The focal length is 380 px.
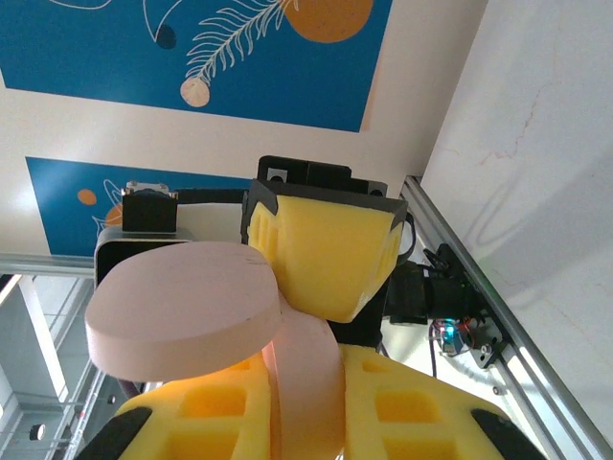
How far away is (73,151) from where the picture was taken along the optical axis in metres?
0.70

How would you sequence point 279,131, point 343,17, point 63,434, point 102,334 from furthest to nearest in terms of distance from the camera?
point 63,434 > point 279,131 > point 343,17 > point 102,334

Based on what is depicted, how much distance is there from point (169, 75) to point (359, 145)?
1.201 ft

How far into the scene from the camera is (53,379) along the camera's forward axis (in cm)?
402.6

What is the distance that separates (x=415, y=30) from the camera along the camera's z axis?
626mm

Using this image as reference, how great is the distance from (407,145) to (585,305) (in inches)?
17.92

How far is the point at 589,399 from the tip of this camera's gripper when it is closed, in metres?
0.40

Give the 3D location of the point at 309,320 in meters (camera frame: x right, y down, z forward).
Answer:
(0.001, 0.020, 0.085)

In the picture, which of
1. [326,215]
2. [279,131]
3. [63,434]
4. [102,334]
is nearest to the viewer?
[102,334]

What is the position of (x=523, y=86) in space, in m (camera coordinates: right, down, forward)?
(0.279, -0.183, 0.476)

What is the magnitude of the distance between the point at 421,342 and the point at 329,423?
2.158 feet

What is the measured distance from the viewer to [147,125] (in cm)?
68.0

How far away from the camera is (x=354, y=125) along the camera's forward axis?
71.3 cm

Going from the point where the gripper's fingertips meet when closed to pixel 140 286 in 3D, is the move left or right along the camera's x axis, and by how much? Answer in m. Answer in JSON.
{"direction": "left", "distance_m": 0.037}

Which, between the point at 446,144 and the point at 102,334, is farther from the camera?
the point at 446,144

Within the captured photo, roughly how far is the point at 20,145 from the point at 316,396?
0.82 metres

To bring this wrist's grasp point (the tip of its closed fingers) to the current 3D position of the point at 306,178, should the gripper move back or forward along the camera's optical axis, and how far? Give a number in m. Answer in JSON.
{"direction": "forward", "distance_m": 0.070}

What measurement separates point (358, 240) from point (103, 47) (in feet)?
2.23

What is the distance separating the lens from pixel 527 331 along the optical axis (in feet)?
1.43

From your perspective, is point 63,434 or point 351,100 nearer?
point 351,100

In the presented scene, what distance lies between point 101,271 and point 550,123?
0.48 m

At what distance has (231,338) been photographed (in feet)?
0.23

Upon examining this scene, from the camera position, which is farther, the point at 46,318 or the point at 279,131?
the point at 46,318

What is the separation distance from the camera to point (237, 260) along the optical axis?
0.300 ft

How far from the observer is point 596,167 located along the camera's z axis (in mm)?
367

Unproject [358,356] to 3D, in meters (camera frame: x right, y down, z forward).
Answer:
(0.012, 0.028, 0.084)

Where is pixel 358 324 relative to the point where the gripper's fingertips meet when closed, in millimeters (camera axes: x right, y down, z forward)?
(23, 8, 74)
